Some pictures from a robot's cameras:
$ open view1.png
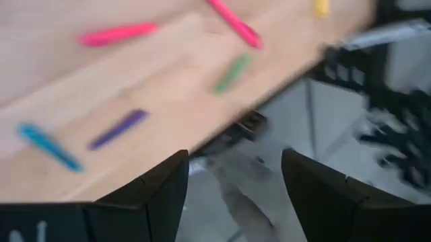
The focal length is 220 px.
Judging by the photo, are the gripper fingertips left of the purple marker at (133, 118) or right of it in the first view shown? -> right
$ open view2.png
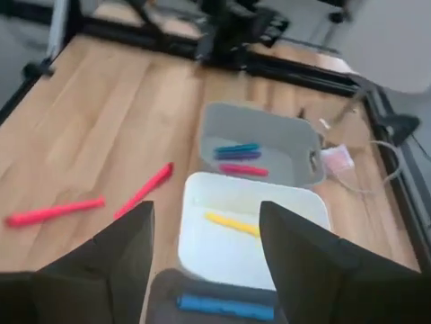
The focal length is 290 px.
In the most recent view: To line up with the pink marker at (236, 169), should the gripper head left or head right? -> right
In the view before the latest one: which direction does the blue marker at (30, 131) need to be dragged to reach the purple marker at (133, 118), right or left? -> right
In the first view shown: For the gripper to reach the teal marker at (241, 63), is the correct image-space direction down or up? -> up
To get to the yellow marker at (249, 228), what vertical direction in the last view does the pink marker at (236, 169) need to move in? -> down
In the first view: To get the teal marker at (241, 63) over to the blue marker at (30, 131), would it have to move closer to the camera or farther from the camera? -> closer
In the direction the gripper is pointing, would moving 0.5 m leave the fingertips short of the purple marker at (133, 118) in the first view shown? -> nope
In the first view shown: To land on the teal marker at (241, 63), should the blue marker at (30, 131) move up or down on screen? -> up
